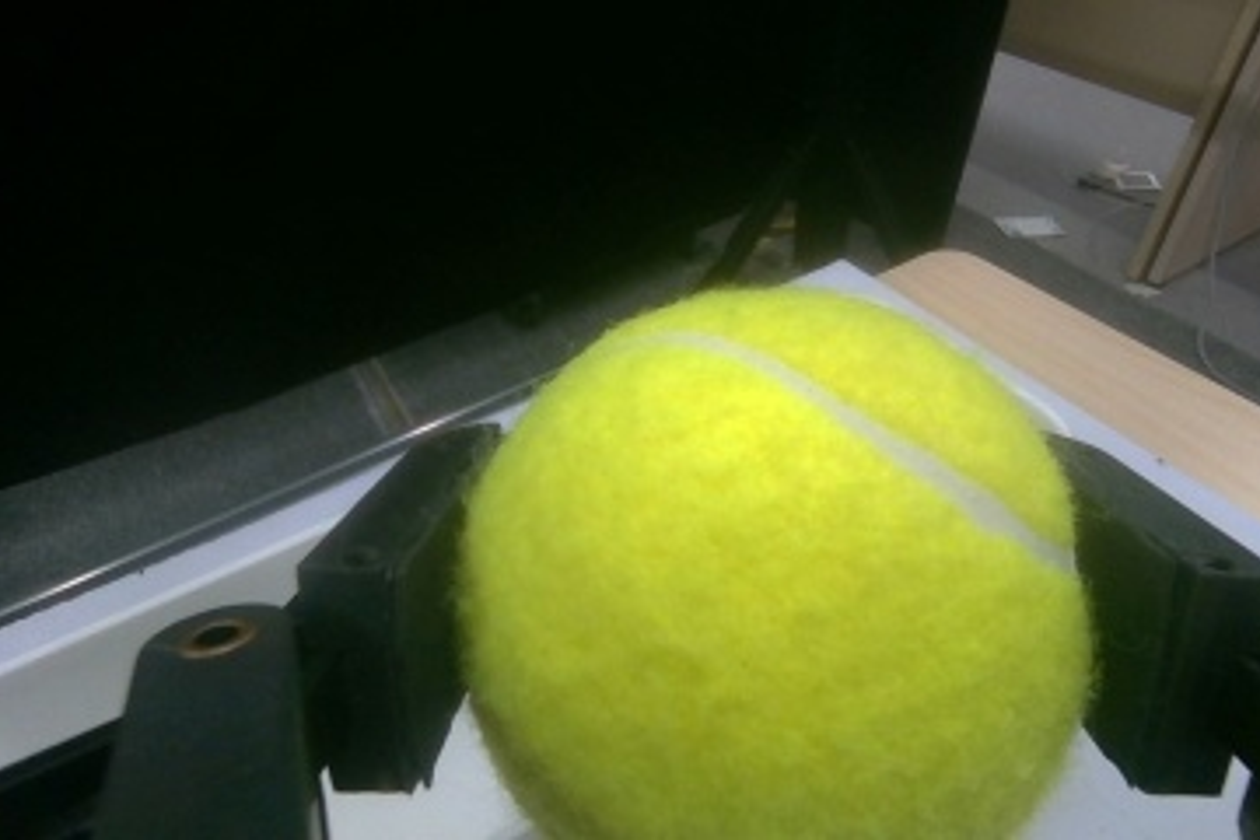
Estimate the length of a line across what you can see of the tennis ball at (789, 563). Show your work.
Physical span ≈ 5.9 cm
Opposite edges: (463, 563), (1072, 563)
Span in the image = 1072 − 463 = 609 px
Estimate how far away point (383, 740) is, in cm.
6.9
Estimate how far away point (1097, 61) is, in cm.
146.4
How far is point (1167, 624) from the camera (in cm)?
7.0
